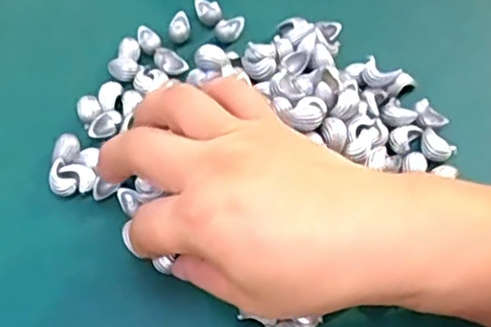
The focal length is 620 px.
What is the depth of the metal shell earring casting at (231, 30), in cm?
35.7
